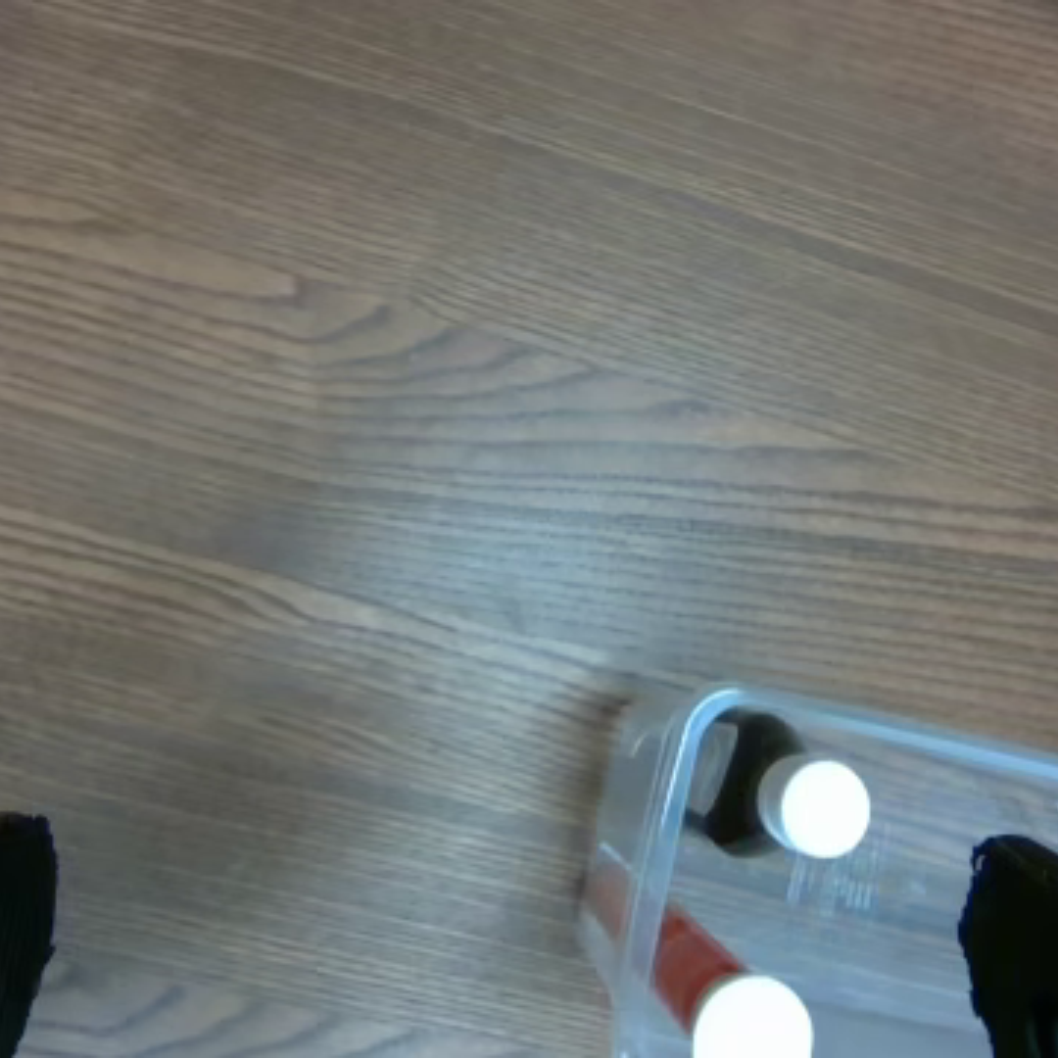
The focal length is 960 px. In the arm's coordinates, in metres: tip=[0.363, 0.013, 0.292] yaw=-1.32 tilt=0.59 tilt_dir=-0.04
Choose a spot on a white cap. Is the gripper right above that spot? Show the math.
White cap: at (812, 794)
Spot straight below the gripper: (362, 687)
Error right in the image ≈ 0.134 m
Error up in the image ≈ -0.026 m
Image right, in the arm's axes = (cos(yaw), sin(yaw)) = (cos(-1.32), sin(-1.32)) = (0.248, -0.969)
Image up, in the arm's axes = (-sin(yaw), cos(yaw)) = (0.969, 0.248)
Move = error right × image right + error up × image up = 0.134 × (0.248, -0.969) + (-0.026) × (0.969, 0.248) = (0.008, -0.136) m
Goal = tip + move = (0.363, 0.013) + (0.008, -0.136) = (0.371, -0.123) m
Length of the move = √(0.008² + (-0.136)²) = 0.136 m
Lined up (within 0.02 m)? 0.136 ≥ 0.02, so no
